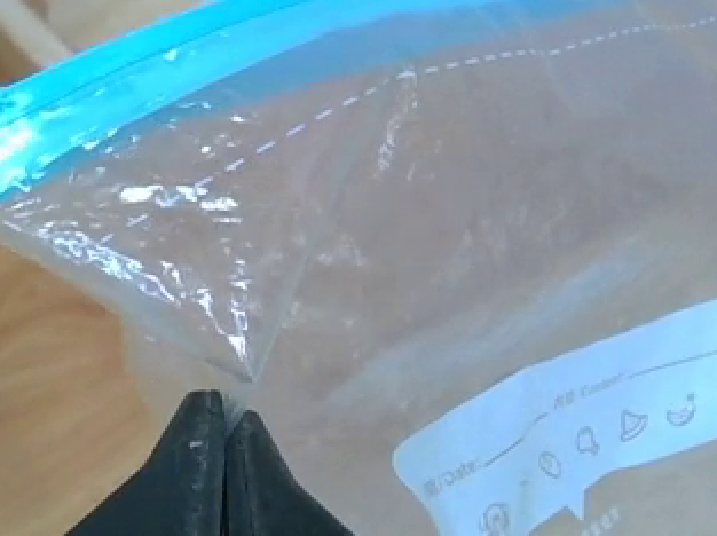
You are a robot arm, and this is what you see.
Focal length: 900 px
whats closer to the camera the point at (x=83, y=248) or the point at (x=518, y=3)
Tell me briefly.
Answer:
Pretty sure it's the point at (x=83, y=248).
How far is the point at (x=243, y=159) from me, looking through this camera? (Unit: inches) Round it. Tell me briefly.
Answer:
Roughly 6 inches from the viewpoint.
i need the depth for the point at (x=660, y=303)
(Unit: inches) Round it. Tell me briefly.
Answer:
About 9 inches from the camera.
